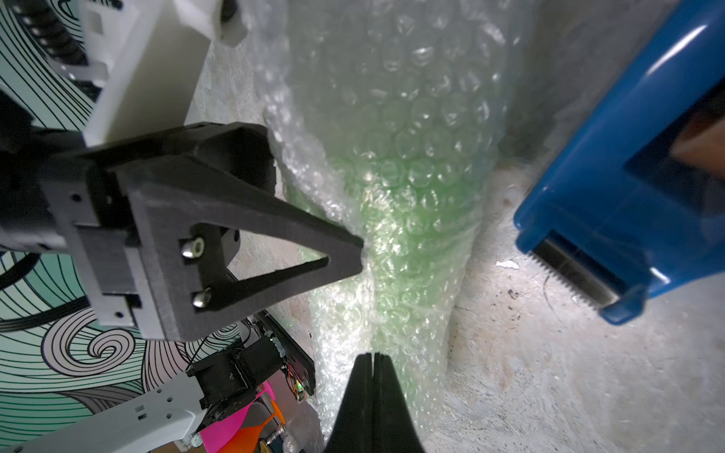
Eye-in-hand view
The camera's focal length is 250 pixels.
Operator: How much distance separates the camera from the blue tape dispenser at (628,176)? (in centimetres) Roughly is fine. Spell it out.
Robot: Seven centimetres.
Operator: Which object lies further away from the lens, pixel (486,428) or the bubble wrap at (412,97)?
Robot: Pixel (486,428).
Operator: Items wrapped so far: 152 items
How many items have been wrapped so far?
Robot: 152 items
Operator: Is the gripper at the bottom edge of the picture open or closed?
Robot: Closed
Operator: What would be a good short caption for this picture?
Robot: Robot arms around a bubble-wrapped item
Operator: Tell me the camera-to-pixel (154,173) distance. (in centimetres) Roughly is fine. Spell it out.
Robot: Eight centimetres.
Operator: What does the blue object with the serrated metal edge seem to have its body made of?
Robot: Plastic
